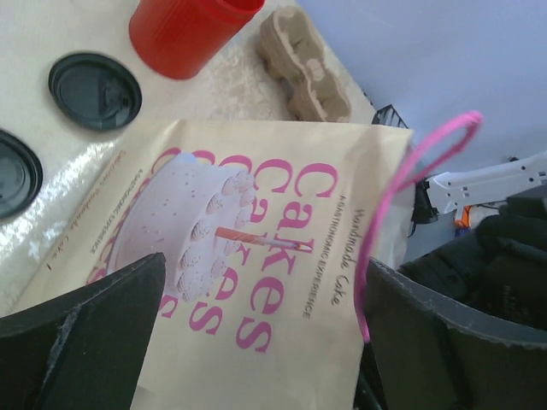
[INFO] depth at the lid near (96, 91): 0.377 m
[INFO] the lid near (96, 91) offset left or right: Left: 0.199 m
